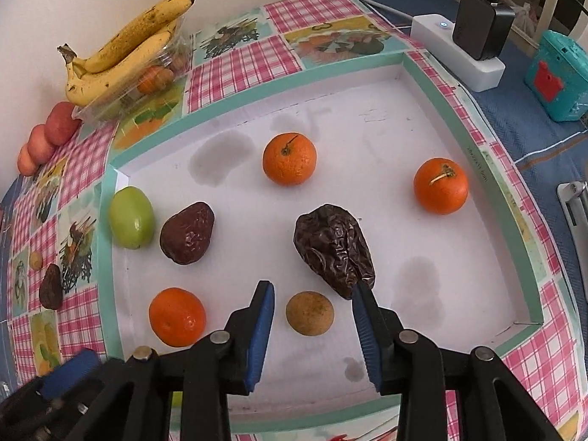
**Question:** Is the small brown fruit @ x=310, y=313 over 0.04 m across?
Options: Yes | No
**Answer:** No

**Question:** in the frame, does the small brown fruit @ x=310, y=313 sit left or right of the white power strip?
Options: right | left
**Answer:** left

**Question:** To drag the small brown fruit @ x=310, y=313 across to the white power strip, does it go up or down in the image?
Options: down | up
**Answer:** up

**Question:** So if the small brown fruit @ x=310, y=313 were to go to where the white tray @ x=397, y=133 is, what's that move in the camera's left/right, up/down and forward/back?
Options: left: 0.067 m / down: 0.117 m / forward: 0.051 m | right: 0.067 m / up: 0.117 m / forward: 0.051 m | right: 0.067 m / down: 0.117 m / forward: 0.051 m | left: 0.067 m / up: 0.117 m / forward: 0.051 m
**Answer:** right: 0.067 m / up: 0.117 m / forward: 0.051 m

